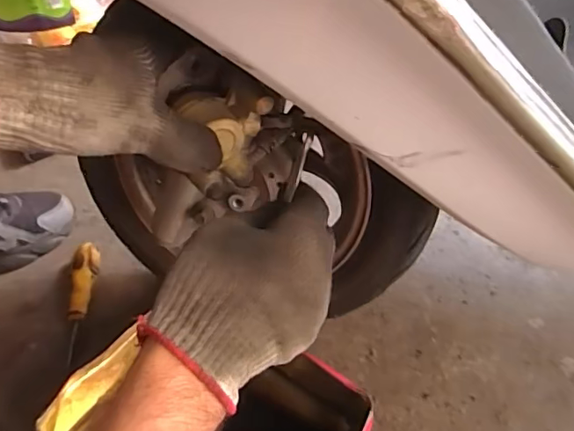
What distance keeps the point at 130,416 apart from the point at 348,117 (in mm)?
178

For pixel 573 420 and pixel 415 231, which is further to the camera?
pixel 573 420

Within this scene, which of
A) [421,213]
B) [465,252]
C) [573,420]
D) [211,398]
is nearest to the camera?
[211,398]

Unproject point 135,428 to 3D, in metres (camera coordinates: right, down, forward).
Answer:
(-0.067, 0.095, 0.231)

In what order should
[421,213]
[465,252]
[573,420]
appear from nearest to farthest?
[421,213], [573,420], [465,252]

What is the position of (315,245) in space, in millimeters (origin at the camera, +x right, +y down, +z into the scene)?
(15, 17, 285)

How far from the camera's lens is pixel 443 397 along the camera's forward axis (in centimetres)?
56.9

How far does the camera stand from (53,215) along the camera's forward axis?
710 millimetres

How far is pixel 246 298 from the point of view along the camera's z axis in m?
0.266

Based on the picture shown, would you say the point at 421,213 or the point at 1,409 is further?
the point at 1,409

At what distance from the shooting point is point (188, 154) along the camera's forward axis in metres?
0.292

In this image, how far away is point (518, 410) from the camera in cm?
55.8

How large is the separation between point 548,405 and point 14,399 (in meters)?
0.579

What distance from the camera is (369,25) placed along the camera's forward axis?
0.738 feet

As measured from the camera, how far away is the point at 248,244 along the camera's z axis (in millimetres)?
276

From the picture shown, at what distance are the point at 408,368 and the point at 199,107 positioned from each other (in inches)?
16.35

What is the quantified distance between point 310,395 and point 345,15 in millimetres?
447

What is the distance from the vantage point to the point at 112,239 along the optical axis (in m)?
0.728

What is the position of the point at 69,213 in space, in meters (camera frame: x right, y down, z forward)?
(-0.307, -0.003, 0.731)

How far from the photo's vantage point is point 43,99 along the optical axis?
0.866 feet

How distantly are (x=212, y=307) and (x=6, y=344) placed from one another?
47.3 centimetres

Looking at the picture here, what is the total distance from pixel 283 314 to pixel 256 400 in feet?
1.096

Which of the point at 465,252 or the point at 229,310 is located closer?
the point at 229,310
